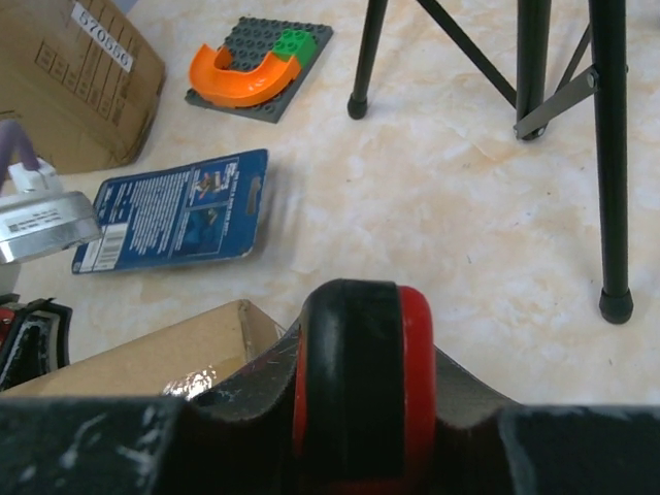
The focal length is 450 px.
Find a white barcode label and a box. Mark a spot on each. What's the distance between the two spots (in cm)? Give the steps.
White barcode label: pixel (99, 265), depth ≈ 39.7 cm
Box: pixel (47, 62), depth ≈ 37.7 cm
Gap in the image plane ≈ 17.8 cm
Depth gap = 39.7 - 37.7 = 2.0 cm
Straight-line distance = √(gap in the image plane² + depth gap²) = √(17.8² + 2.0²) = 17.9 cm
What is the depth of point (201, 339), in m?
0.202
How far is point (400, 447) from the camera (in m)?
0.067
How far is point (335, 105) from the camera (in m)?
0.434
